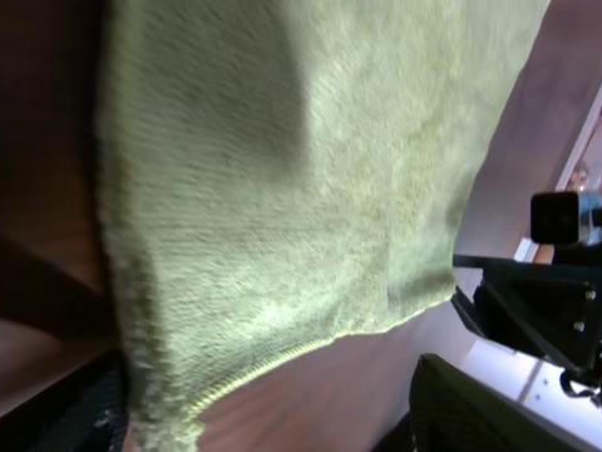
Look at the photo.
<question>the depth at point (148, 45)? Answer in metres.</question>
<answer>0.077</answer>
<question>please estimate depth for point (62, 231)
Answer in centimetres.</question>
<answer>7.7</answer>
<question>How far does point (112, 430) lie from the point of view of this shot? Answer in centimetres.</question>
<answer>8.4</answer>
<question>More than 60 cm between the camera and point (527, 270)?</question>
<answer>No</answer>
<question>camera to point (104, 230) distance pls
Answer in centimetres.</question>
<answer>8.4</answer>
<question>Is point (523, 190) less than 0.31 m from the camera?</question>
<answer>No</answer>
